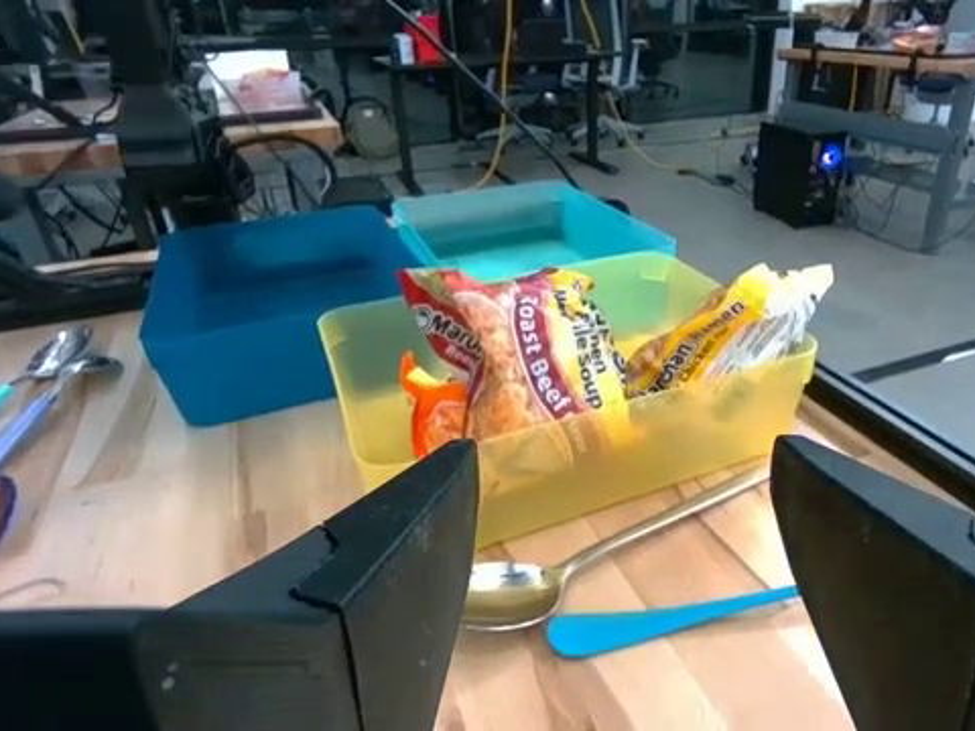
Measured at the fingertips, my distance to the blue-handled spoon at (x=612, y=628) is 19.6 cm.
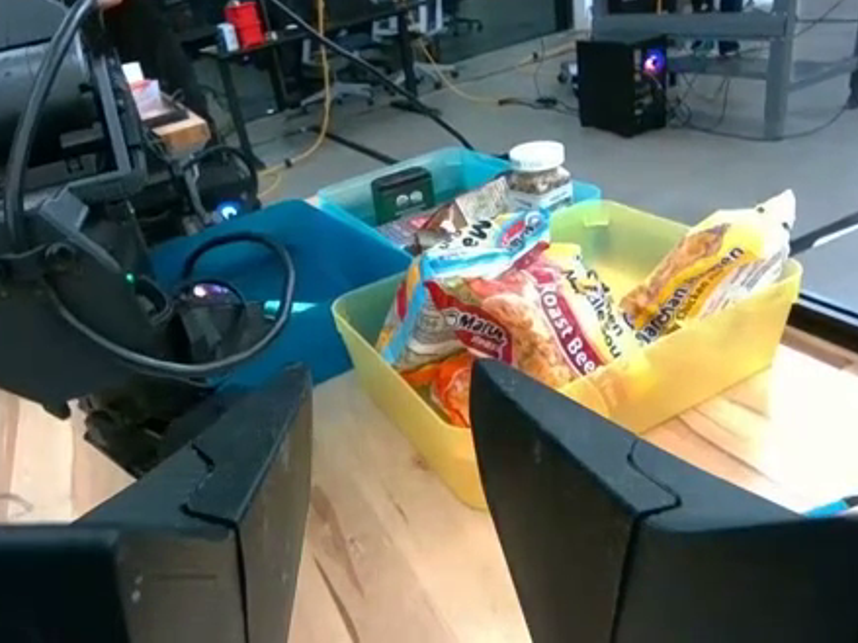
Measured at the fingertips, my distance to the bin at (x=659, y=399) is 31.4 cm.
